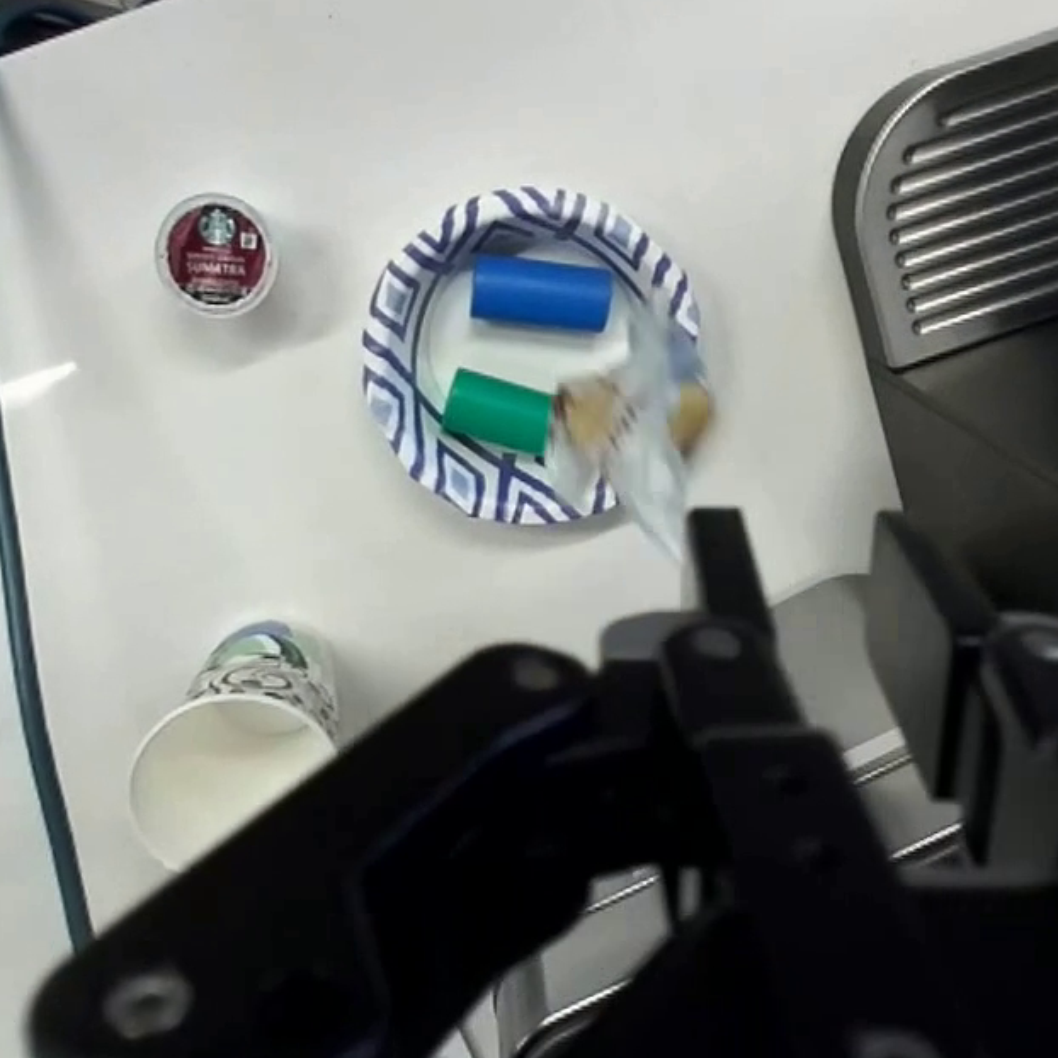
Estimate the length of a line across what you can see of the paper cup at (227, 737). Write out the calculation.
True size ≈ 10.6 cm
Opposite edges: (131, 810), (329, 660)
Apparent size = √((329 − 131)² + (810 − 660)²) = 248 px
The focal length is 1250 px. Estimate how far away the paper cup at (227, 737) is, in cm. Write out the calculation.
Distance = focal length × true size / apparent size = 1250 × 10.6 / 248 = 53.4 cm
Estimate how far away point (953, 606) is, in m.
0.139
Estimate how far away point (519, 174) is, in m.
0.562
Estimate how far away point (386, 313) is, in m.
0.539
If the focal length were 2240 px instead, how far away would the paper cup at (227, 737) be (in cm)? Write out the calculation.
Distance = focal length × true size / apparent size = 2240 × 10.6 / 248 = 95.7 cm
